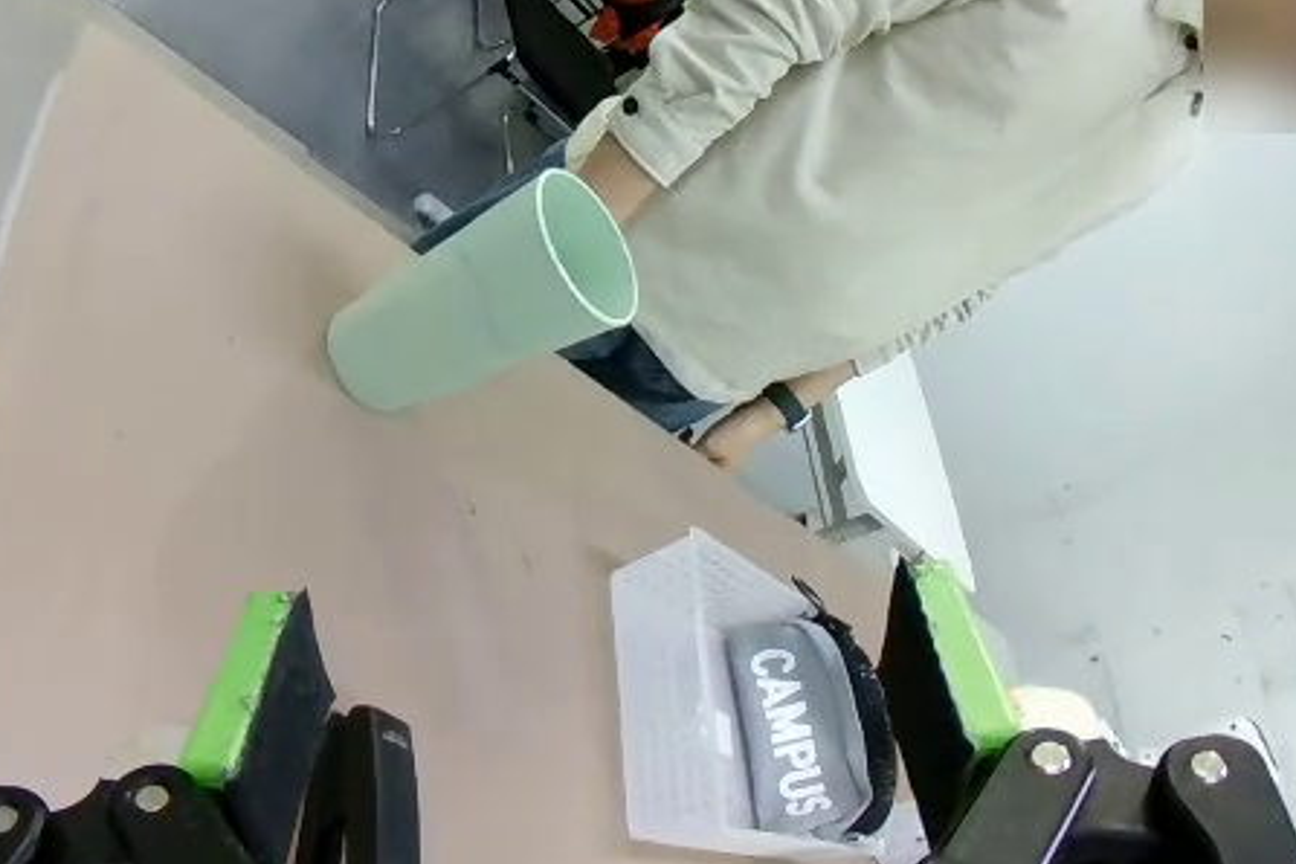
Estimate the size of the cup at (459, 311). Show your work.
Real size ~ 17.3 cm
Opposite edges: (338, 373), (618, 232)
Apparent size = sqrt((618 - 338)**2 + (373 - 232)**2) = 313 px
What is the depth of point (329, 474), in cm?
54.4
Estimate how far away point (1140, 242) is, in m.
3.255
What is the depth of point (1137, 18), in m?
0.726
